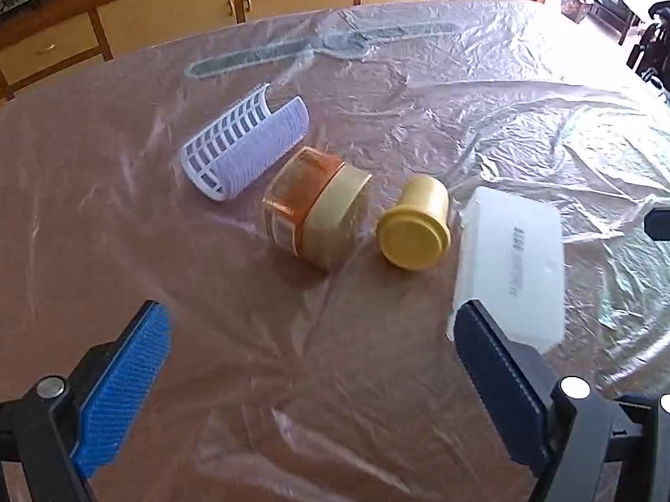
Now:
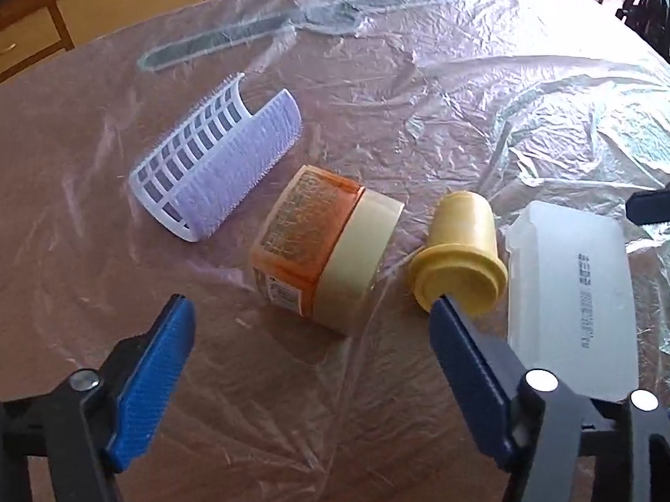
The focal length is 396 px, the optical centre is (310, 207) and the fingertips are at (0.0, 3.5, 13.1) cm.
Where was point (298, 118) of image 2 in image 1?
[307, 119]
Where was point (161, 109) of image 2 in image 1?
[202, 107]
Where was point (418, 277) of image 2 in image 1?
[381, 231]
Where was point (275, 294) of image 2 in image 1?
[279, 238]
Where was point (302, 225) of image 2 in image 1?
[294, 185]
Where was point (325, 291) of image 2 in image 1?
[310, 233]
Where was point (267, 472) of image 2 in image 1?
[258, 369]
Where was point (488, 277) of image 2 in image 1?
[432, 232]
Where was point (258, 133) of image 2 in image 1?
[276, 128]
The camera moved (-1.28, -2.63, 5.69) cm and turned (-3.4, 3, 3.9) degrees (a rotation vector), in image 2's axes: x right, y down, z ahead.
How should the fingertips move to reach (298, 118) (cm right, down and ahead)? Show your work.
Same point in image 1: (307, 119)
Lens distortion: small
Without the rotation = (307, 119) rotated by (3.4, -3, -3.9) degrees = (279, 95)
Parallax in y = 95 - 118 = -23 px
Pixels from centre = 95 - 207 = -112 px
Depth = (focal length * move down - pixels from centre * move ahead) / parallax = (396 * (-2.63) - (-112) * 5.69) / (-23) = (-1041.48 - (-637.28)) / (-23) = -404.2 / (-23) = 17.6 cm
Right of the camera = (x - centre x) * depth / focal length = (298 - 310) * 17.6 / 396 = -0.5 cm
Down from the camera = (y - centre y) * depth / focal length = (118 - 207) * 17.6 / 396 = -4.0 cm
Offset = (right, down, depth) - fingertips = (-0.5, -4.0, 17.6) - (0.0, 3.5, 13.1) = (-0.5, -7.5, 4.5) cm
Between the fingers? no
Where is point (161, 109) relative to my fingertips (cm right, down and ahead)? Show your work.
Same point in image 1: (202, 107)
Lens distortion: too large to triangulate
Estimated depth ≈ 21.1 cm
Right of the camera ≈ -8.6 cm
Down from the camera ≈ -5.6 cm
Offset = (right, down, depth) - fingertips = (-8.6, -5.6, 21.1) - (0.0, 3.5, 13.1) = (-8.6, -9.1, 8.0) cm
Between the fingers? no
